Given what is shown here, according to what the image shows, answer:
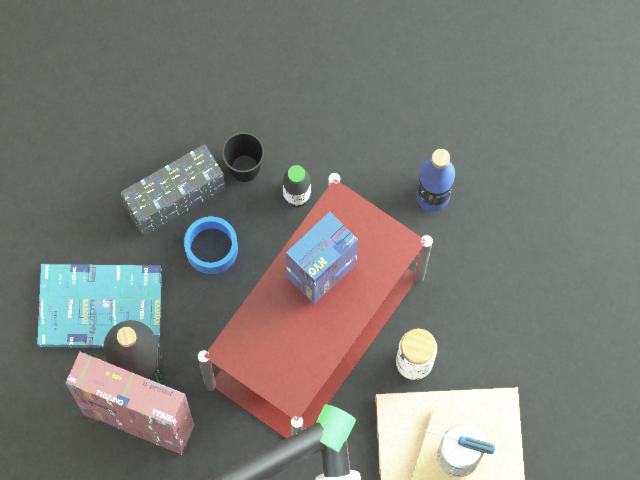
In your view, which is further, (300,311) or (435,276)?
(435,276)

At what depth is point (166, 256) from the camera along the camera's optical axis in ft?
12.158

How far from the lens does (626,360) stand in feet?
12.014

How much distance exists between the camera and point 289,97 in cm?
378.5

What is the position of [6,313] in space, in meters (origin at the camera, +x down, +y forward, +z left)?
(0.130, 3.677, 0.554)

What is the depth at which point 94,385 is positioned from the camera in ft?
10.995

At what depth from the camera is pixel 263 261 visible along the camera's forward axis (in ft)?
12.154

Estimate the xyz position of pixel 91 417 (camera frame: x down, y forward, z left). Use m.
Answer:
(0.309, 3.621, 0.398)

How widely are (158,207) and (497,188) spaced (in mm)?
613

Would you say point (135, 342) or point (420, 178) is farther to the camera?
point (420, 178)

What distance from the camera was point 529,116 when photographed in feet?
12.398

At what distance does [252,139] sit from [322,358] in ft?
1.565

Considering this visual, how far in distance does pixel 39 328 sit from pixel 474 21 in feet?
3.189

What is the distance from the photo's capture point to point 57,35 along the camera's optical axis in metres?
3.814

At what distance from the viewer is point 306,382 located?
3.396m

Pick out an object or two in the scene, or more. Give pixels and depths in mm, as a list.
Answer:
- jar (416,354): 3521 mm

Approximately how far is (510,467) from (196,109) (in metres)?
0.860
